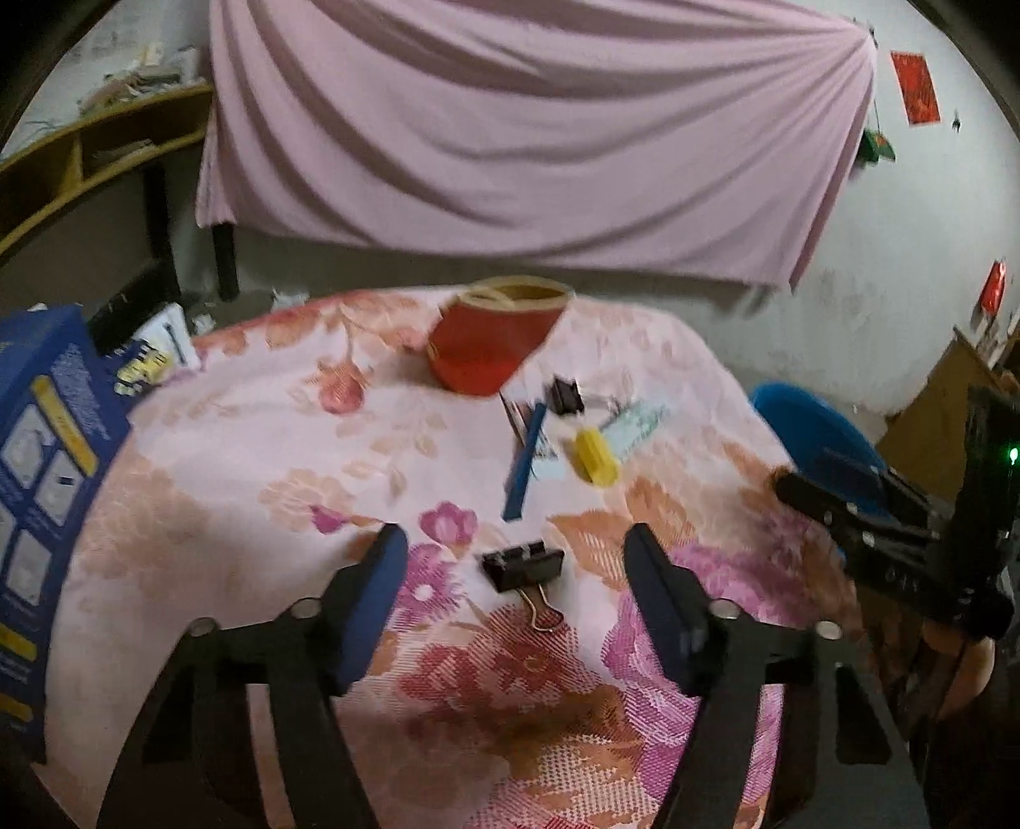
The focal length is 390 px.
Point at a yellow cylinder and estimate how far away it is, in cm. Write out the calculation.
Position in the image: (596, 456)
Endpoints: (580, 430), (611, 484)
Span in the image = √((611 - 580)² + (484 - 430)²) = 62 px
Physical span ≈ 3.1 cm
Depth = focal length · physical span / span in the image = 390 · 3.1 / 62 = 19.5 cm
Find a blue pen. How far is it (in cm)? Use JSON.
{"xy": [523, 462], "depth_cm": 17.7}
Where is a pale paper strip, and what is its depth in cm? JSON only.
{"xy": [637, 423], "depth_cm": 22.6}
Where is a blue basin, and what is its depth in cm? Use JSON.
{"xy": [810, 427], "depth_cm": 41.7}
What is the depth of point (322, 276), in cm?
103.2
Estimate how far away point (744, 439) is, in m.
0.232
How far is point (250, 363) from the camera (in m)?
0.185
